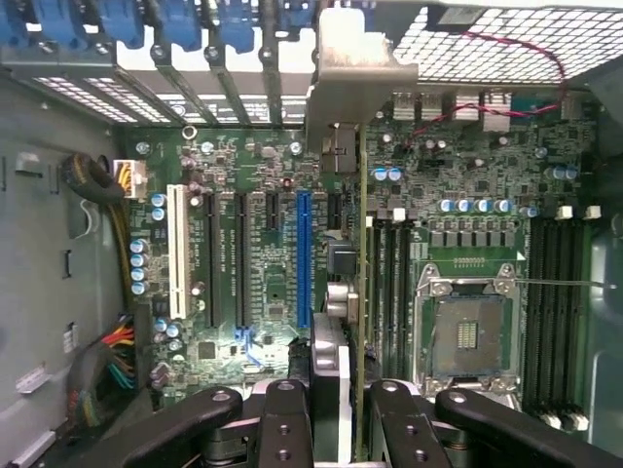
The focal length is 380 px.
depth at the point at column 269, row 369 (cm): 26
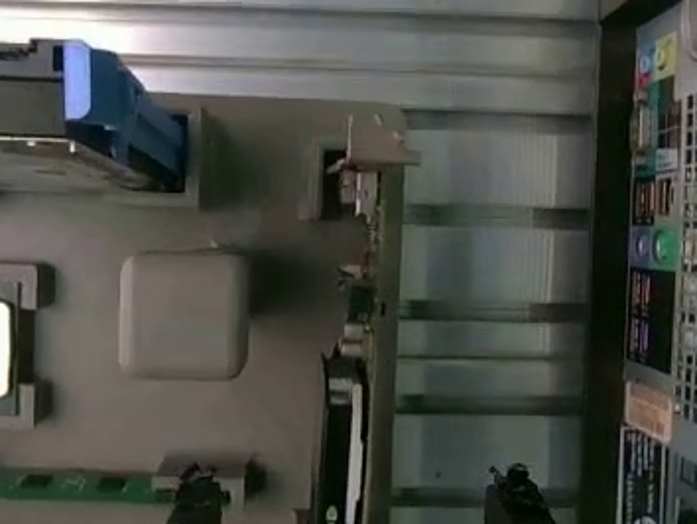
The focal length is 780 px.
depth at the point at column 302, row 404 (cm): 32
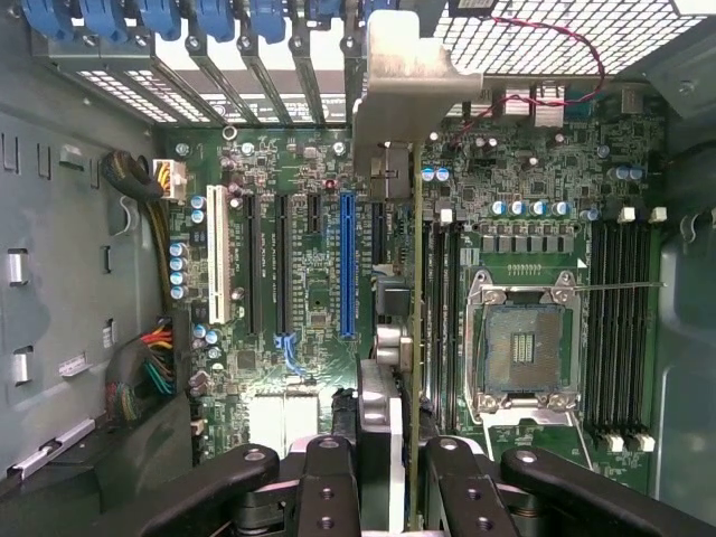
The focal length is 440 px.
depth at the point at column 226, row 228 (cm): 28
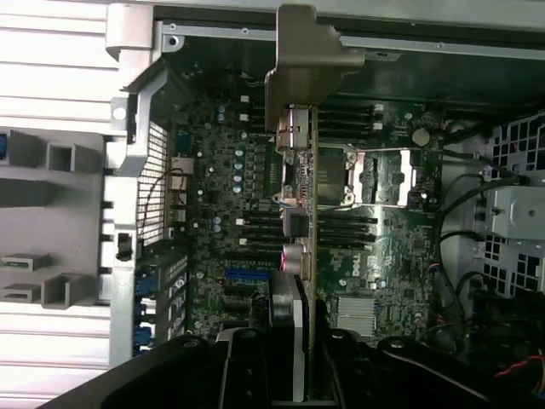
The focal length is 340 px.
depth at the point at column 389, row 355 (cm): 10
